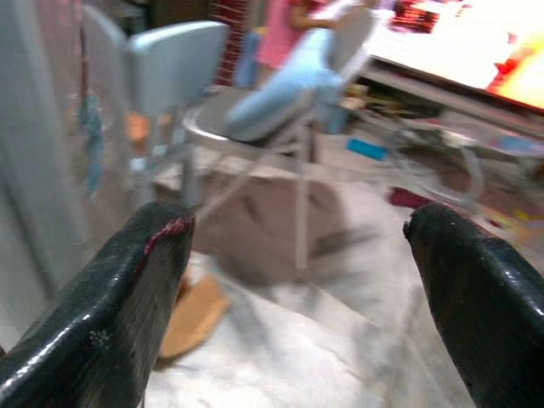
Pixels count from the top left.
Say which is more distant from the camera: point column 474, row 383 or the chair located at column 209, row 117. the chair located at column 209, row 117
Answer this for the image: point column 325, row 301 closer to the camera than point column 473, row 316? (yes/no) no
I'm wondering how far point column 284, row 282 is from the chair located at column 209, row 117. A rough figure will do. Spell it out. fifty-five centimetres
